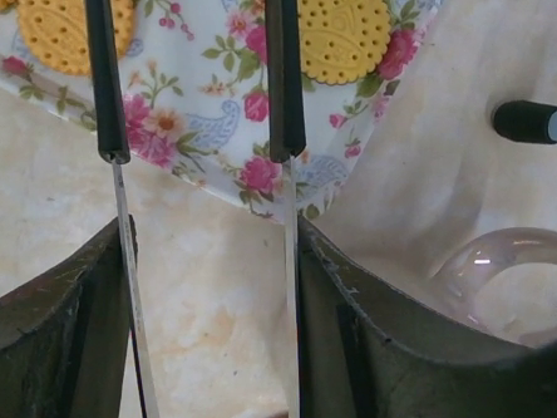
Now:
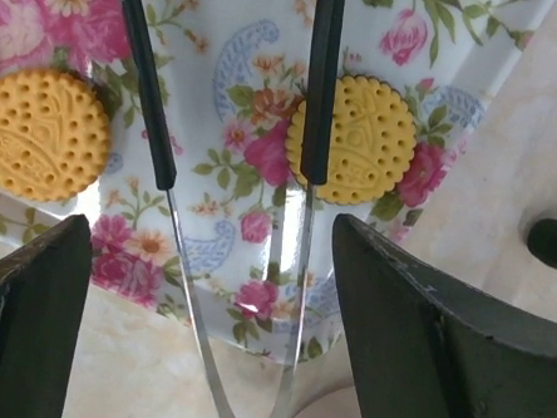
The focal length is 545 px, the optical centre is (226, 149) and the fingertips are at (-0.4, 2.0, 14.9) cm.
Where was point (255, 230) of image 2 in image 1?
[256, 109]
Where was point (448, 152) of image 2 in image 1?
[418, 31]
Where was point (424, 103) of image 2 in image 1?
out of view
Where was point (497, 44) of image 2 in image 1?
out of view
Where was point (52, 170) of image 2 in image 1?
[84, 43]
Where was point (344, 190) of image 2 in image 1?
[332, 69]
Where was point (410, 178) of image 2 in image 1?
[388, 59]
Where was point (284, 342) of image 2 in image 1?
[283, 210]
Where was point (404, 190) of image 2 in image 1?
[383, 69]
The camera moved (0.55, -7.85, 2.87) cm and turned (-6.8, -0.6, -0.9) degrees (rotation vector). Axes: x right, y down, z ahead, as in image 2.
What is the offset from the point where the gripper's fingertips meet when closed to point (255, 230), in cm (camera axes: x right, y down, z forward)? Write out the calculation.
Match in image 1: (256, 109)
Lens distortion: small
Without the rotation = (256, 109) rotated by (6.8, 0.6, 0.9) degrees = (263, 44)
Parallax in y = 44 − 230 = -186 px
Pixels from centre = 44 − 149 = -105 px
Depth = (focal length × move down − pixels from centre × move ahead) ÷ parallax = (545 × (-7.85) − (-105) × 2.87) ÷ (-186) = (-4278.25 − (-301.35)) ÷ (-186) = -3976.9 ÷ (-186) = 21.4 cm
Right of the camera = (x − centre x) × depth ÷ focal length = (255 − 226) × 21.4 ÷ 545 = 1.1 cm
Down from the camera = (y − centre y) × depth ÷ focal length = (230 − 149) × 21.4 ÷ 545 = 3.2 cm
From the fingertips = (right, down, depth) − fingertips = (1.1, 3.2, 21.4) − (-0.4, 2.0, 14.9) = (1.5, 1.2, 6.5) cm
Between the fingers? no
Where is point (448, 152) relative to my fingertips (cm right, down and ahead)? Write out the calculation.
Match in image 1: (418, 31)
Lens distortion: small
Without the rotation = (418, 31) rotated by (6.8, 0.6, 0.9) degrees = (433, -36)
Parallax in y = -36 − 152 = -188 px
Pixels from centre = -36 − 149 = -185 px
Depth = (focal length × move down − pixels from centre × move ahead) ÷ parallax = (545 × (-7.85) − (-185) × 2.87) ÷ (-188) = (-4278.25 − (-530.95)) ÷ (-188) = -3747.3 ÷ (-188) = 19.9 cm
Right of the camera = (x − centre x) × depth ÷ focal length = (448 − 226) × 19.9 ÷ 545 = 8.1 cm
Down from the camera = (y − centre y) × depth ÷ focal length = (152 − 149) × 19.9 ÷ 545 = 0.1 cm
From the fingertips = (right, down, depth) − fingertips = (8.1, 0.1, 19.9) − (-0.4, 2.0, 14.9) = (8.5, -1.9, 5.0) cm
Between the fingers? no
